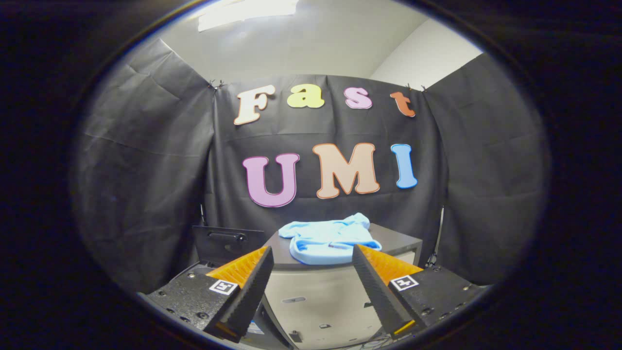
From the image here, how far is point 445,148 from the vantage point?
906 millimetres

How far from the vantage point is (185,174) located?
58.2 cm

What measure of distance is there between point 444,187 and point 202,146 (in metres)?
1.61

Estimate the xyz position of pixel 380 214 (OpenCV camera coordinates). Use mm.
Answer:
(355, 204, 803)

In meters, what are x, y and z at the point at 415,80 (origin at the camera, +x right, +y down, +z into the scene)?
(1.031, -1.182, 1.047)

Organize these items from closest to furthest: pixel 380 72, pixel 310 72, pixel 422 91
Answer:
pixel 422 91 → pixel 380 72 → pixel 310 72

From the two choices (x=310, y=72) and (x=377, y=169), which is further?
(x=310, y=72)

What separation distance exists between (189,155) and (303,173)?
620 mm

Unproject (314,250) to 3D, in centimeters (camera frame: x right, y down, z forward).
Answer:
(-0.2, 15.9, 29.2)

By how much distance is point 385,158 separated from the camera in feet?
2.77

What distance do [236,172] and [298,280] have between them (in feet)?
2.37

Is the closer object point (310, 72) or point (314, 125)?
point (314, 125)

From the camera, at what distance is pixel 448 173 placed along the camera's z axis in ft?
2.94

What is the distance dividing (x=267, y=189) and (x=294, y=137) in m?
0.34

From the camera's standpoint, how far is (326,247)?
305 millimetres

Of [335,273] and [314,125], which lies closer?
[335,273]

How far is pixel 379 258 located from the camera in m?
0.11

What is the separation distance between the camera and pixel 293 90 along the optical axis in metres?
0.87

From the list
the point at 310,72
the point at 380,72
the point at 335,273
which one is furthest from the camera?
the point at 310,72

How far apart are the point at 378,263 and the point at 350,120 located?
0.92 metres

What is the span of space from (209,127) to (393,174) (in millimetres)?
1152

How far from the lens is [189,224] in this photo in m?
0.57

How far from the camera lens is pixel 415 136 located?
0.90m
